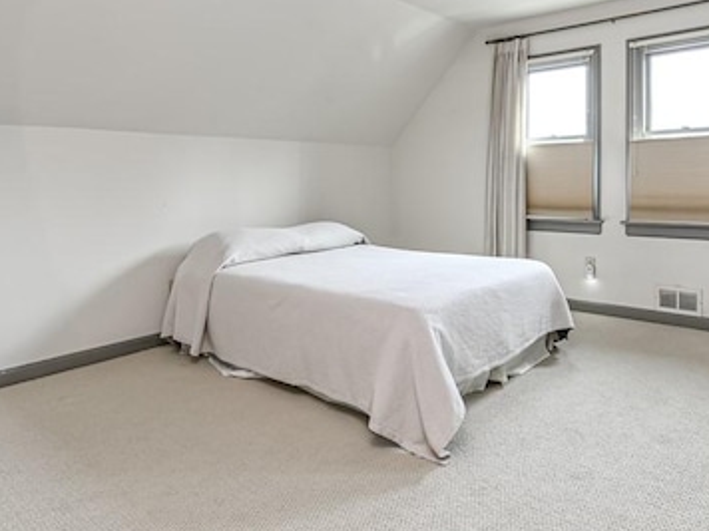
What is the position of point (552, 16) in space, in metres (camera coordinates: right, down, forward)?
(1.54, -1.94, 4.25)

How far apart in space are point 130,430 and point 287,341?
79 centimetres

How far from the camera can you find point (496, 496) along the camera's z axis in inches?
77.7

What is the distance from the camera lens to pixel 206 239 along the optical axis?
145 inches

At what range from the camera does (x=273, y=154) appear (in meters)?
4.43

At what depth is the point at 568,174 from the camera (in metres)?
4.31

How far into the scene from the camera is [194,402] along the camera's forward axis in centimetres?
284

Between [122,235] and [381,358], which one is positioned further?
[122,235]

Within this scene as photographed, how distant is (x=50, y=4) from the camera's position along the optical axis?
2578 millimetres

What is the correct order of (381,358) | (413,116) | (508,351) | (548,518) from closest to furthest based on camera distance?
(548,518) < (381,358) < (508,351) < (413,116)

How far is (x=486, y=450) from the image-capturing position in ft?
7.54

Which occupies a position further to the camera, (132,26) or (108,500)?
(132,26)

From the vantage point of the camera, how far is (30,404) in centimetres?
284

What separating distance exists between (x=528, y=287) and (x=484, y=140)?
6.77 feet

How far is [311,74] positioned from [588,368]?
264 centimetres

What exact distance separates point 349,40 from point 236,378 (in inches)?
94.0

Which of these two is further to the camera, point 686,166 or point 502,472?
point 686,166

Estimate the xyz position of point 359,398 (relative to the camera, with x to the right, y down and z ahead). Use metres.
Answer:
(0.03, 0.57, 2.54)

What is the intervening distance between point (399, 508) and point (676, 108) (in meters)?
3.41

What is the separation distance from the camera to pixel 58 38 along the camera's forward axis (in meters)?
2.75

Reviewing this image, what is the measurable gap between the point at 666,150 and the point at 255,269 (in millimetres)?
2906

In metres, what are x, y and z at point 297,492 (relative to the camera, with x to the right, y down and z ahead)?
(-0.19, 0.77, 2.04)

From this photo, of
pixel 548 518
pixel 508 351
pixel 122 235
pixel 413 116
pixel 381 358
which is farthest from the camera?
pixel 413 116
